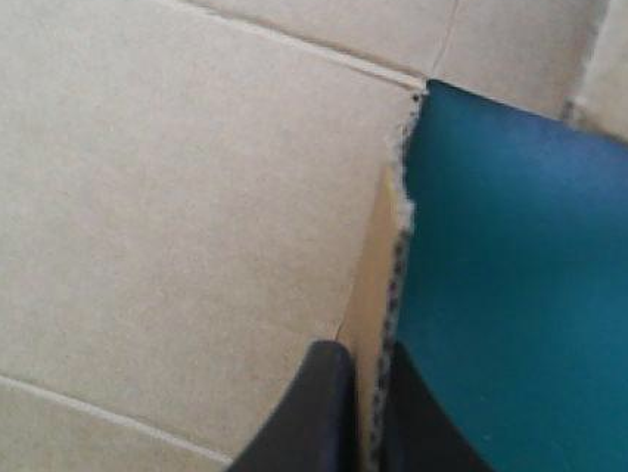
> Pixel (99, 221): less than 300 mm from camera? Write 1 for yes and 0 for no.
1
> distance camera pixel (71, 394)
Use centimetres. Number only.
19.1
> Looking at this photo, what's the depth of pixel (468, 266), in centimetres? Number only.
16.0
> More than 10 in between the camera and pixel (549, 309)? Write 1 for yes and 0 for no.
0
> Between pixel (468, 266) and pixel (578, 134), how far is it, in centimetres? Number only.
3.7
